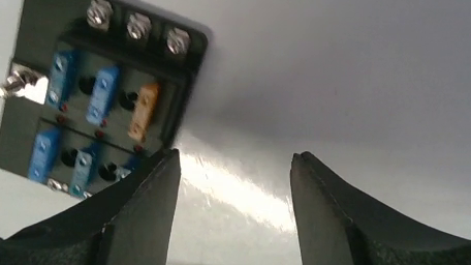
Do I correct left or right to get aligned with the small blue fuse at (87, 156)? Return JSON. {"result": "left"}
